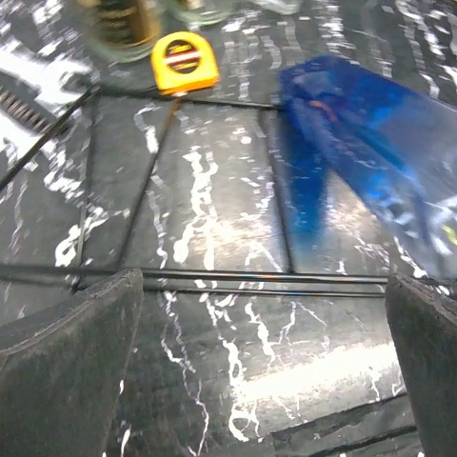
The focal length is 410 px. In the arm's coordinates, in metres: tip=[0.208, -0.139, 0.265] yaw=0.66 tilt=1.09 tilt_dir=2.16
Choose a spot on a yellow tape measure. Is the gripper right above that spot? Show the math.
Yellow tape measure: at (185, 64)
Where the gripper would land: (227, 304)
Offset right in the picture: about -0.049 m
Offset up in the picture: about 0.234 m
Picture right, in the arm's axes = (cos(yaw), sin(yaw)) = (cos(0.66), sin(0.66)) = (0.790, 0.613)
Picture up, in the arm's axes = (-sin(yaw), cos(yaw)) = (-0.613, 0.790)
Move = offset right * picture right + offset up * picture up = -0.049 * (0.790, 0.613) + 0.234 * (-0.613, 0.790) = (-0.182, 0.155) m
Target = tip + move = (0.208, -0.139) + (-0.182, 0.155) = (0.026, 0.016) m
Distance to move = sqrt((-0.182)^2 + 0.155^2) = 0.239 m
Lined up (within 0.02 m)? 0.239 >= 0.02, so no
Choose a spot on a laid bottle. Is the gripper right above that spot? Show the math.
Laid bottle: at (123, 21)
Where the gripper would land: (227, 304)
Offset right in the picture: about -0.101 m
Offset up in the picture: about 0.240 m
Picture right, in the arm's axes = (cos(yaw), sin(yaw)) = (cos(0.66), sin(0.66)) = (0.790, 0.613)
Picture up, in the arm's axes = (-sin(yaw), cos(yaw)) = (-0.613, 0.790)
Move = offset right * picture right + offset up * picture up = -0.101 * (0.790, 0.613) + 0.240 * (-0.613, 0.790) = (-0.227, 0.128) m
Target = tip + move = (0.208, -0.139) + (-0.227, 0.128) = (-0.019, -0.011) m
Distance to move = sqrt((-0.227)^2 + 0.128^2) = 0.261 m
Lined up (within 0.02 m)? 0.261 >= 0.02, so no
